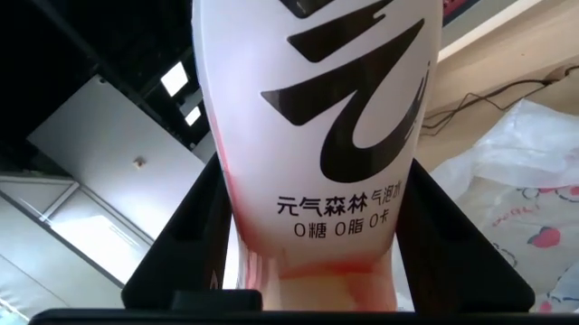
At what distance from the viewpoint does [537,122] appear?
0.36 metres

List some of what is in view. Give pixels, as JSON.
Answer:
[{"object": "bottle", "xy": [316, 135]}]

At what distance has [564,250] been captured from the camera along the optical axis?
0.28 metres
